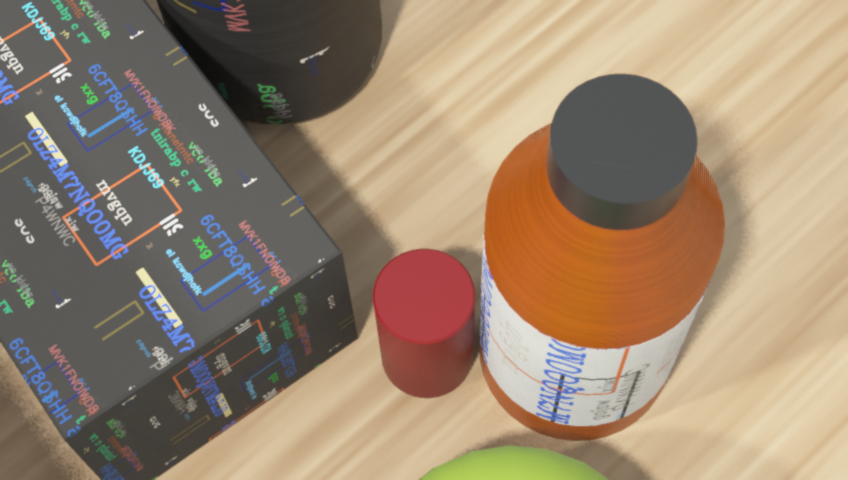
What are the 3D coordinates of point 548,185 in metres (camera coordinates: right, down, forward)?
(0.027, -0.012, 0.300)

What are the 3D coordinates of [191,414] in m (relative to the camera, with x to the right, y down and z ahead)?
(-0.061, 0.046, 0.368)

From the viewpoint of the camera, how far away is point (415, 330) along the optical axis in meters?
0.356

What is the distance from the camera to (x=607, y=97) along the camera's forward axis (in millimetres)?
289

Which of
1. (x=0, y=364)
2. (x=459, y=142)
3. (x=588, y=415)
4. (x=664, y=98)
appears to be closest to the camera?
(x=664, y=98)

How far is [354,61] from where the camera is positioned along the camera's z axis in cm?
41.8

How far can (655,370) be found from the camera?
0.351 m

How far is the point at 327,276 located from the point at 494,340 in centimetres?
4.6

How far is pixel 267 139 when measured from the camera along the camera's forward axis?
0.432 meters

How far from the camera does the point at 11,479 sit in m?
0.390

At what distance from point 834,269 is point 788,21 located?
86mm

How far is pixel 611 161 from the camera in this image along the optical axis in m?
0.283

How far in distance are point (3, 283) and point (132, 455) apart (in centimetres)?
5.7

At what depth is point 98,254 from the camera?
0.347 meters

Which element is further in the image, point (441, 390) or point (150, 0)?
point (150, 0)

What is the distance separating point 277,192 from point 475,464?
0.085 meters

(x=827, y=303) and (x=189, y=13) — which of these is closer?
(x=189, y=13)

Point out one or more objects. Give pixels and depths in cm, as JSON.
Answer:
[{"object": "cylinder", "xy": [425, 322], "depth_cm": 35.7}]
